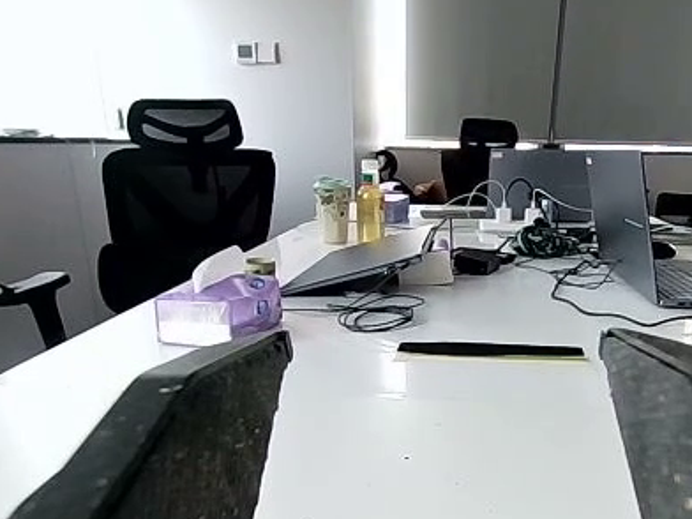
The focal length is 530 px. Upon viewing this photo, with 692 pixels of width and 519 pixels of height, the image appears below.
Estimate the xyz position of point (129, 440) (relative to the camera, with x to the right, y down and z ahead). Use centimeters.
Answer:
(-2.4, 2.1, 6.4)

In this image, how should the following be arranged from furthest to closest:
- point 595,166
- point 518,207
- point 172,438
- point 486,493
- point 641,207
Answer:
point 518,207
point 595,166
point 641,207
point 486,493
point 172,438

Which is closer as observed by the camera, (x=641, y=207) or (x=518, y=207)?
(x=641, y=207)

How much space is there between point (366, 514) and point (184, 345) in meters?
0.376

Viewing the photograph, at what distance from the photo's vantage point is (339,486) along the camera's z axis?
0.366m

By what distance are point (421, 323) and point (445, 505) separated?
1.229 ft

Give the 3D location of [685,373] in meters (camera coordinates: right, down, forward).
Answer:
(0.044, 0.015, 0.063)

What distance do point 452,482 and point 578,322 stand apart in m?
0.414

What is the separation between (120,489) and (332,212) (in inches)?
46.39

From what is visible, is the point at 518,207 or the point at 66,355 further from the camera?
the point at 518,207

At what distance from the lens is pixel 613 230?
2.910ft

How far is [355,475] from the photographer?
37.7 cm

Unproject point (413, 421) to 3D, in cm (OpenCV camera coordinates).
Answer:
(5.8, 14.0, 44.8)

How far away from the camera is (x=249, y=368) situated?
0.087 metres

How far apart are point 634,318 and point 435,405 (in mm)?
387

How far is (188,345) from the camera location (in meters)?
0.648

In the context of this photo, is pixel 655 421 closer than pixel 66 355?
Yes

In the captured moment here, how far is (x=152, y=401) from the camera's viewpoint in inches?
2.76

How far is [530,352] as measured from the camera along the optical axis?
0.584 m

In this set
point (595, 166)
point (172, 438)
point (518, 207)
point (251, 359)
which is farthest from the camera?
point (518, 207)

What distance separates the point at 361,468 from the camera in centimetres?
38.4

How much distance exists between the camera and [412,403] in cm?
48.2
